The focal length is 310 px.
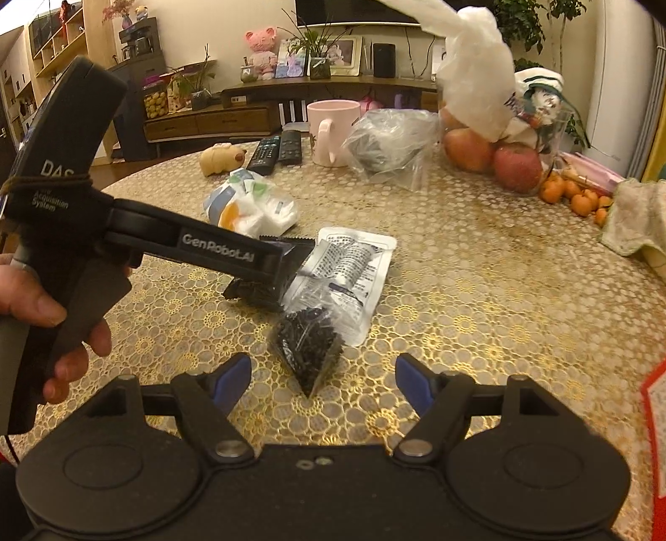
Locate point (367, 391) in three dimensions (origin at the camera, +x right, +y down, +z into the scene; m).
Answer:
(0.022, 0.076, 0.187)

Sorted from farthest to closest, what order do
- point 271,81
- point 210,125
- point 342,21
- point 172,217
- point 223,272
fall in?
point 210,125, point 271,81, point 342,21, point 223,272, point 172,217

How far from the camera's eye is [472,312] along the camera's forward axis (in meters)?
0.232

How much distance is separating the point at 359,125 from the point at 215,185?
227 mm

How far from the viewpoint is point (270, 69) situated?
1670mm

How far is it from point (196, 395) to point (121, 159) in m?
3.103

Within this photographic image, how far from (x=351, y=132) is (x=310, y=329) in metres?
0.301

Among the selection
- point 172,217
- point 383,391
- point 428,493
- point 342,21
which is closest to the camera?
point 428,493

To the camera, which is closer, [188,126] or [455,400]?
[455,400]

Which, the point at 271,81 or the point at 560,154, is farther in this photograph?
the point at 271,81

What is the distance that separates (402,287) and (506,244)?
144 millimetres

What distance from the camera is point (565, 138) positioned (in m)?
1.106

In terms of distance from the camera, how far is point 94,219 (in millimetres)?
103

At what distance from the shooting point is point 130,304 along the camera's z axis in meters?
0.253

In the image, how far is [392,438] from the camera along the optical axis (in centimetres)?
16.1

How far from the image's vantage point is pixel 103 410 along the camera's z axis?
6.2 cm

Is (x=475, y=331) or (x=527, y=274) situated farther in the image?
(x=527, y=274)

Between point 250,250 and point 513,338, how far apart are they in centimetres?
19.9

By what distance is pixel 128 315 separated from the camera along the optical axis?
242mm

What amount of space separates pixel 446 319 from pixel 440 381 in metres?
0.146

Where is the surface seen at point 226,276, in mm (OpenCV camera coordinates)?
(-97, 5, 276)

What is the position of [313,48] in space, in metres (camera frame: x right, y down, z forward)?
(-0.103, -1.257, 1.442)

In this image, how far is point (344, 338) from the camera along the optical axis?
215 millimetres
